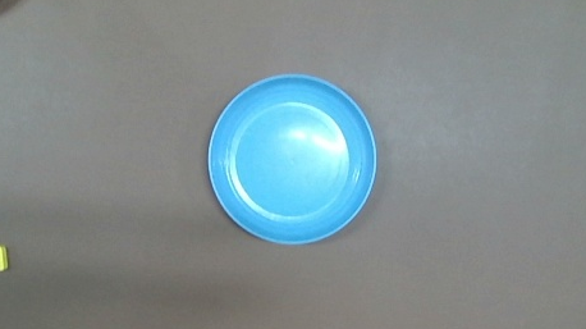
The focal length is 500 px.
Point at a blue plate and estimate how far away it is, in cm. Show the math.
Pixel: (292, 149)
Opposite edges: (292, 74), (292, 243)
Size in pixels = 243 − 74 = 169 px
True size ≈ 19.9 cm
Distance from the camera = focal length × true size / size in pixels = 500 × 19.9 / 169 = 58.9 cm
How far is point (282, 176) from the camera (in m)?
0.605
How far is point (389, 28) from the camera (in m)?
0.586
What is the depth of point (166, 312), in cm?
63.9
